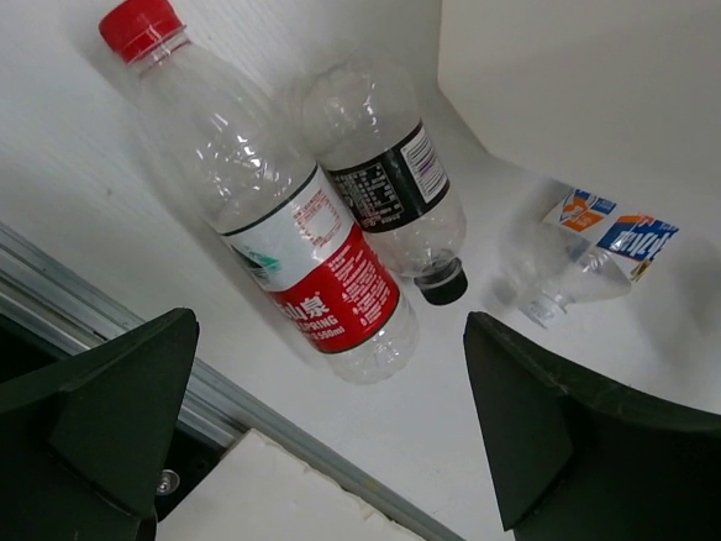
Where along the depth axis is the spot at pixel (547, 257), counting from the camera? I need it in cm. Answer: 35.6cm.
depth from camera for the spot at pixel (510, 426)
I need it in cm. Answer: 10.8cm.
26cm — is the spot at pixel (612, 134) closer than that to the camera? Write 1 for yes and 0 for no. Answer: 1
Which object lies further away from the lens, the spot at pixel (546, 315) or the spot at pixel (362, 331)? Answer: The spot at pixel (546, 315).
